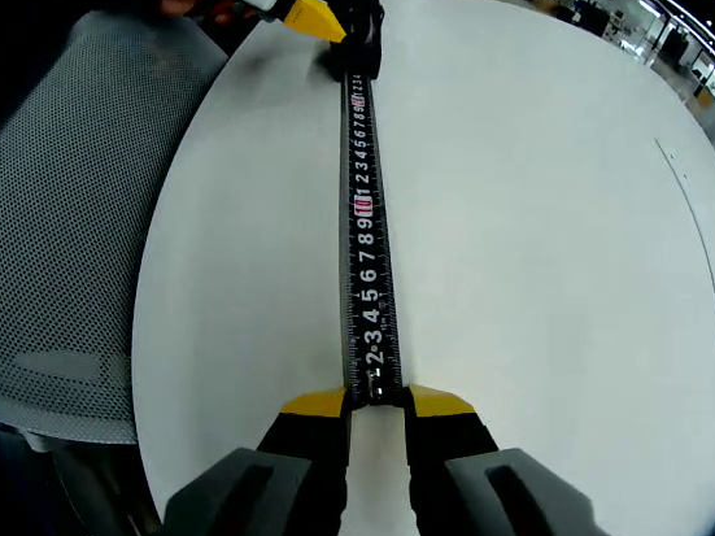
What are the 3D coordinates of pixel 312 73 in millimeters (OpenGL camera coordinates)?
(-47, 190, -218)

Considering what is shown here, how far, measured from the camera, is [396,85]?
0.657 feet

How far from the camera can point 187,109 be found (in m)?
0.235

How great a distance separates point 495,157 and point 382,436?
0.190 metres

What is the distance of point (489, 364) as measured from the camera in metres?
0.125

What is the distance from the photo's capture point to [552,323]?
128 millimetres

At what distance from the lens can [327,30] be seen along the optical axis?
0.127m

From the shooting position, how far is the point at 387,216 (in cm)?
15.7

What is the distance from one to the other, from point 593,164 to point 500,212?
5.12 inches

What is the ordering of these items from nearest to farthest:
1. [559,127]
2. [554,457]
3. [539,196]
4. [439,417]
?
[439,417] → [554,457] → [539,196] → [559,127]

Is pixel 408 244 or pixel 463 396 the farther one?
pixel 408 244

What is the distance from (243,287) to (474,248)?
0.135 m

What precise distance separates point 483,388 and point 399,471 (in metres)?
0.062

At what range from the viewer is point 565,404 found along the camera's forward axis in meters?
0.111

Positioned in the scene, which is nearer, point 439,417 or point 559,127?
point 439,417

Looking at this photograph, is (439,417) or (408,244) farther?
(408,244)

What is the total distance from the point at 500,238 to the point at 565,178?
89mm

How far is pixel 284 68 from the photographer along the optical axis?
228 mm

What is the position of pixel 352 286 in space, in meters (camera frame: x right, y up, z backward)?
(-0.002, -0.008, -0.128)

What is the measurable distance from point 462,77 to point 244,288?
25.9cm

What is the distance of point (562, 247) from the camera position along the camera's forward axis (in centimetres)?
14.1

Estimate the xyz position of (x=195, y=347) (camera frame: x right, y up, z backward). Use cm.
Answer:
(-9.9, -4.8, -14.1)

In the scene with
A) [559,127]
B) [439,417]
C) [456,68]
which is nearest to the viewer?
[439,417]
